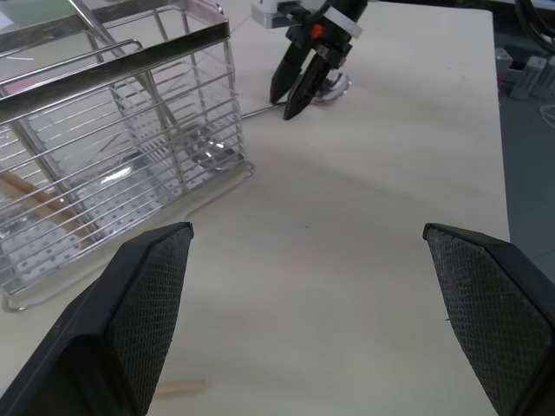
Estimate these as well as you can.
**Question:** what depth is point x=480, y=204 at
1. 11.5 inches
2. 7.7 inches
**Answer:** 1.

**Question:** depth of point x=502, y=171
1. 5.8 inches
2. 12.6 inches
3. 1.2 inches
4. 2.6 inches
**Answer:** 2.

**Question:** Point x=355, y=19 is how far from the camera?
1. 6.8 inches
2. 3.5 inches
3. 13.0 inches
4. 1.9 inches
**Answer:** 3.

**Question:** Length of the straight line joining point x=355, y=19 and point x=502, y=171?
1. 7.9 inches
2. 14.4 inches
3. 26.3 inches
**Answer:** 1.

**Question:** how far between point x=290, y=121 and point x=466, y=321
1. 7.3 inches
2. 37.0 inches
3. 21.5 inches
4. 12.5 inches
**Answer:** 4.

